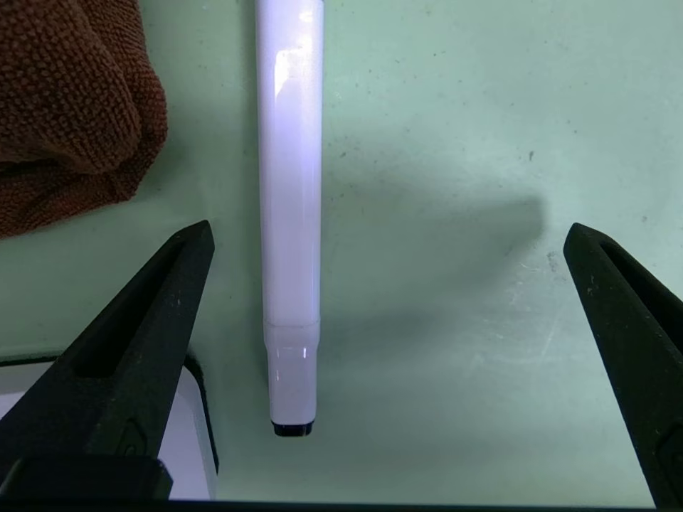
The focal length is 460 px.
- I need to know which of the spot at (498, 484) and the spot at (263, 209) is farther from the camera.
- The spot at (498, 484) is further.
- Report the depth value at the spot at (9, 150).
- I'd say 7.9cm.
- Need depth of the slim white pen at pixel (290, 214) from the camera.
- Maybe 11.6cm.
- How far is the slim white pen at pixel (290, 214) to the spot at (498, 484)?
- Roughly 11.7cm in a straight line.
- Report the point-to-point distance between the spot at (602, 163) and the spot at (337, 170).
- Straight line: 7.4cm.
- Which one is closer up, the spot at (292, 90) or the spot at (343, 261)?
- That would be the spot at (292, 90).
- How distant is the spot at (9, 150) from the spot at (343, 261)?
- That's roughly 8.1cm.
